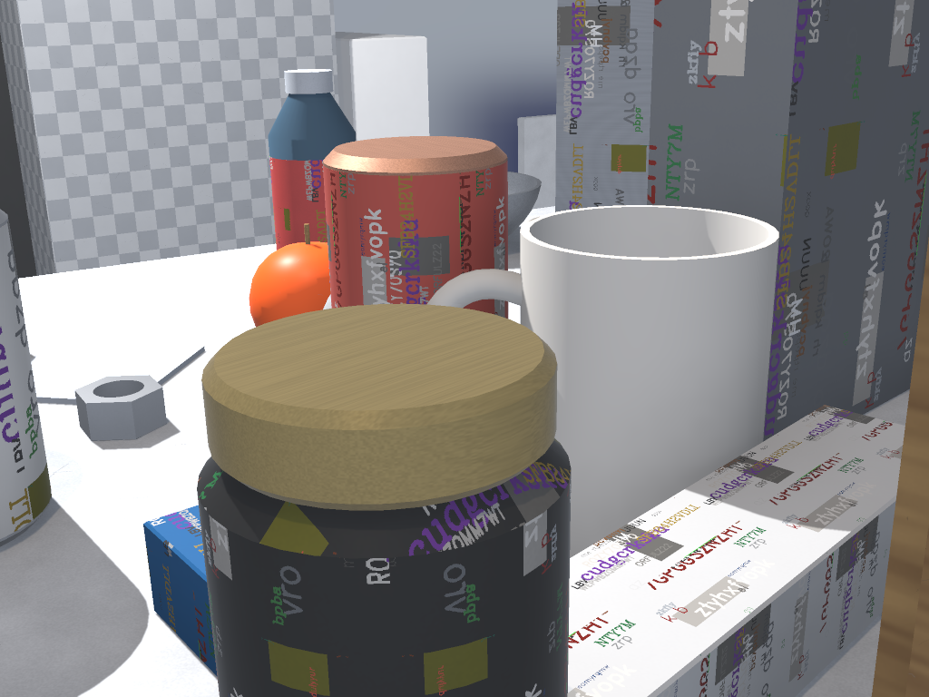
* **the nut near column 121, row 411 depth beyond the mug near column 643, row 346:** 12.6 centimeters
* **measured depth of point column 92, row 142:** 184.3 centimeters
* **depth at the jar near column 386, row 507:** 14.6 centimeters
* **the tile near column 102, row 361 camera range:** 52.8 centimeters
* **range the nut near column 121, row 411 to the mug near column 643, row 346:** 23.3 centimeters
